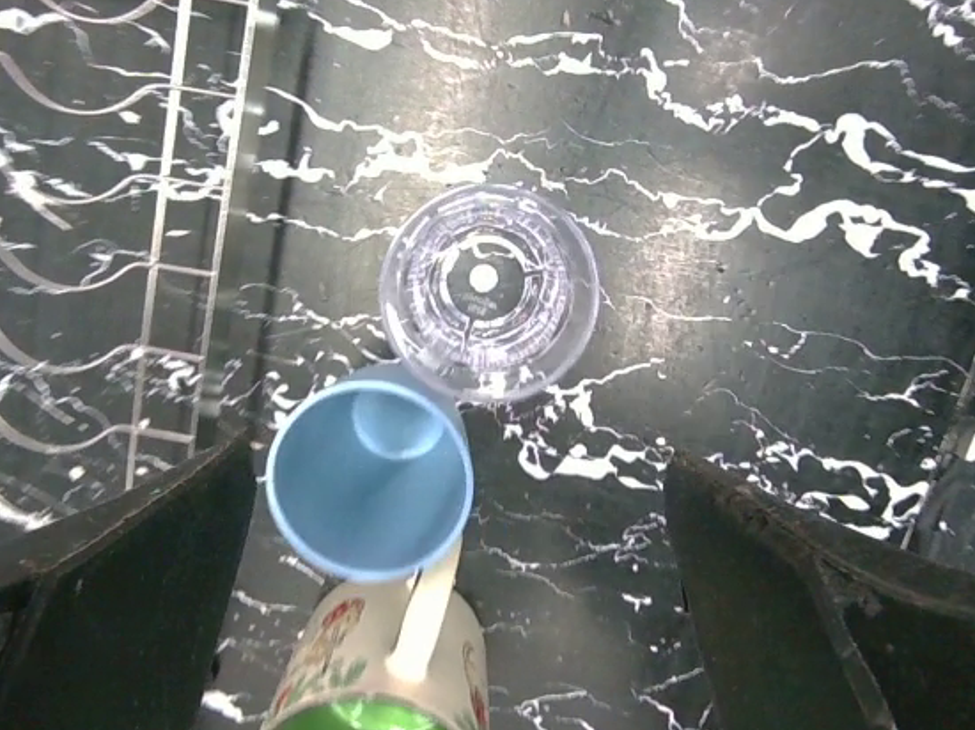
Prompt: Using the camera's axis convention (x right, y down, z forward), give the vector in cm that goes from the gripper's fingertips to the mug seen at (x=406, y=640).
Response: [-2.1, 9.1, 13.5]

